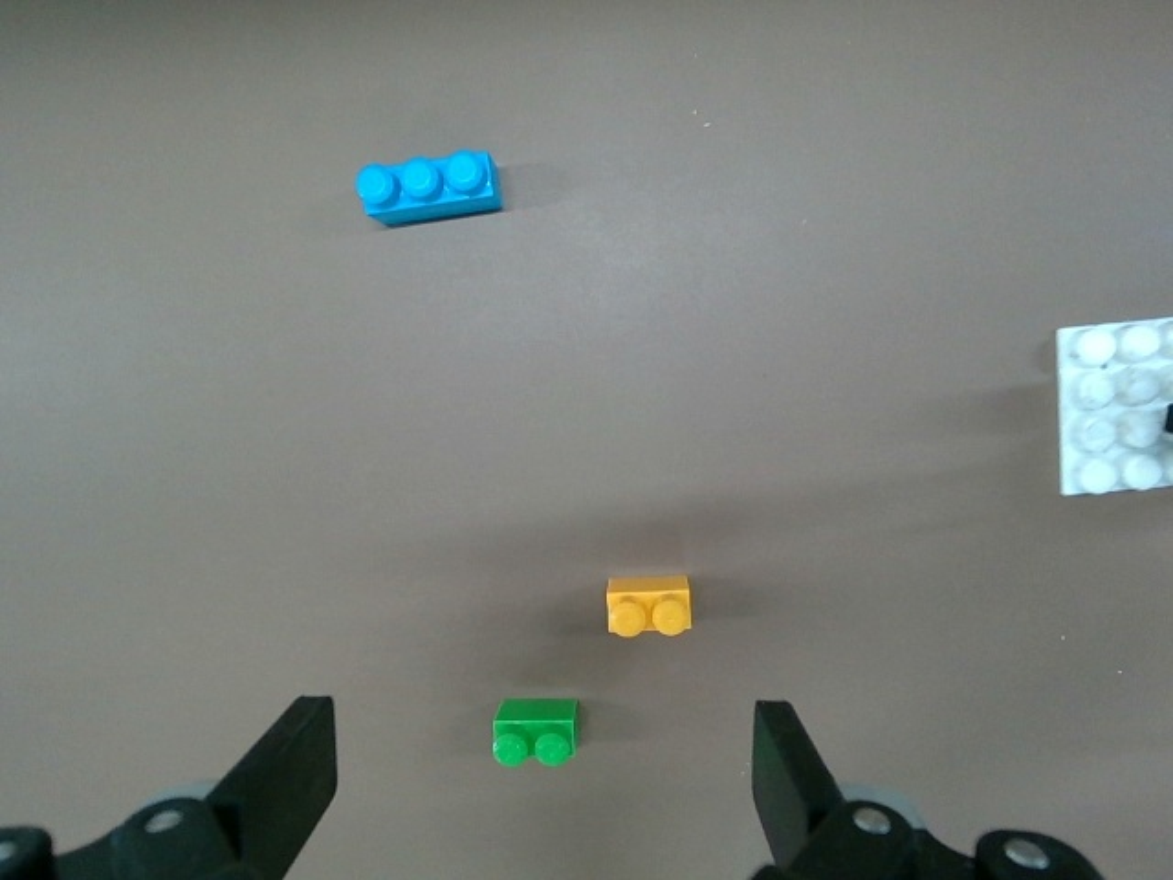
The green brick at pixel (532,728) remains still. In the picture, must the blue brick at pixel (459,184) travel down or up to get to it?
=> down
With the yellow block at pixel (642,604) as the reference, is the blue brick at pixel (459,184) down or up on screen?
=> up
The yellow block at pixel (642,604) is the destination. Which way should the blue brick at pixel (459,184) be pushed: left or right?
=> right
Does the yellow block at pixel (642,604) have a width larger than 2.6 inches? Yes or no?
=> No
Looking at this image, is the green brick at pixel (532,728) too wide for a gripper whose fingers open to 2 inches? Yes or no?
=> Yes
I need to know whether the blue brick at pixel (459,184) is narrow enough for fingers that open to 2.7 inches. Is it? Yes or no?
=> Yes
